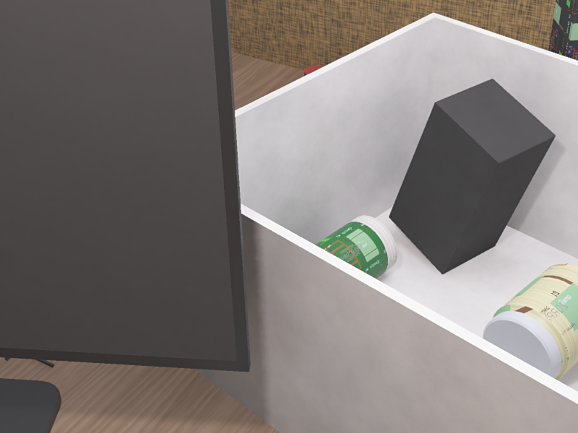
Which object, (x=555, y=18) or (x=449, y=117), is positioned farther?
(x=555, y=18)

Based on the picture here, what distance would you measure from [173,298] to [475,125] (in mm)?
370

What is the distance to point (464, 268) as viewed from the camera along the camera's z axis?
102.6cm

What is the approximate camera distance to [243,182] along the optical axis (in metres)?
0.908

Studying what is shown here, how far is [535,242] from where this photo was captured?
1061 mm

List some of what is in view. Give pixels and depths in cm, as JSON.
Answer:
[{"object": "box", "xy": [469, 174], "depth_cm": 92.6}]

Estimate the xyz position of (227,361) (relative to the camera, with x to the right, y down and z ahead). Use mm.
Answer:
(-47, 110, 732)

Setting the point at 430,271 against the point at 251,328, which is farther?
the point at 430,271

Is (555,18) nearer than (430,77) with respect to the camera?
Yes

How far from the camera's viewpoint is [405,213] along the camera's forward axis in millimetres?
1029

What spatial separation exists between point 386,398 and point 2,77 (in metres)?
0.351

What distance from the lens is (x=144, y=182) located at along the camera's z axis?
0.644m

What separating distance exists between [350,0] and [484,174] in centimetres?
56.1

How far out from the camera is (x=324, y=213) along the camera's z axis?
3.373 ft

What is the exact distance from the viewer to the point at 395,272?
102.3 centimetres

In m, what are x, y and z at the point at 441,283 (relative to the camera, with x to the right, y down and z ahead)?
(0.159, 0.070, 1.007)

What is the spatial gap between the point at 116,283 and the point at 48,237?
0.059 m

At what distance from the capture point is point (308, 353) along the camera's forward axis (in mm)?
759
